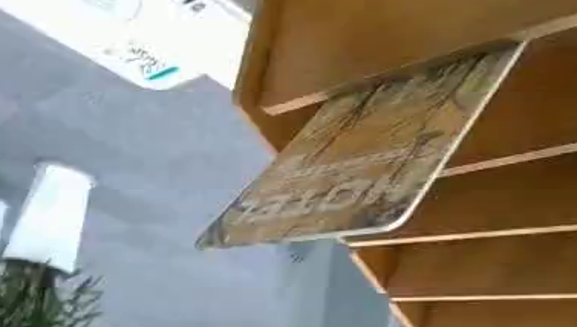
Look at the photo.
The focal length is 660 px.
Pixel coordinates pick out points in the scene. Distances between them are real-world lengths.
Input: Kindly provide the distance between pixel (320, 136) and pixel (262, 42). Tell me briefly.
Output: Pixel (320, 136) and pixel (262, 42) sit about 5.7 cm from each other.
Input: Give the depth of pixel (446, 144) relative to the camera. Answer in a sentence.
Output: The estimated depth of pixel (446, 144) from the camera is 11.1 cm.
Input: Which is nearest the camera out of pixel (334, 182) and pixel (320, 136)? Answer in a sentence.
Output: Weighing pixel (334, 182) against pixel (320, 136) for camera distance, the nearer is pixel (334, 182).
Input: Depth reading at pixel (58, 246)? Tell me briefly.
Output: Measured from the camera, pixel (58, 246) is 286.7 cm away.
Input: What depth does the camera see pixel (262, 42) at? Tell me briefly.
Output: The distance from the camera to pixel (262, 42) is 19.6 cm.
